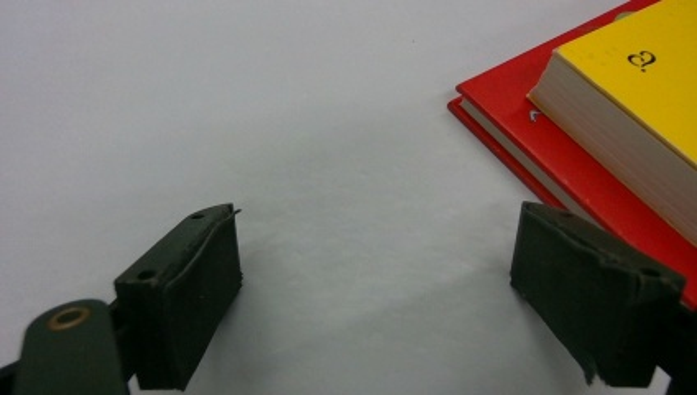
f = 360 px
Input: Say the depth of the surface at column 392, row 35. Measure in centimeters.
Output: 15.4 cm
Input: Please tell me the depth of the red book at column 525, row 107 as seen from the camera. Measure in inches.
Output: 4.7 in
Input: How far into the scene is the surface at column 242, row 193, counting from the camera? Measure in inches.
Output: 4.6 in
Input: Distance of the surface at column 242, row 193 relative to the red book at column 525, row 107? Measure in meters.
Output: 0.098 m
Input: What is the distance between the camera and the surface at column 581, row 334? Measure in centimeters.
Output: 6.9 cm
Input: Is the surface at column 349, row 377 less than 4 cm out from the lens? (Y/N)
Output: N
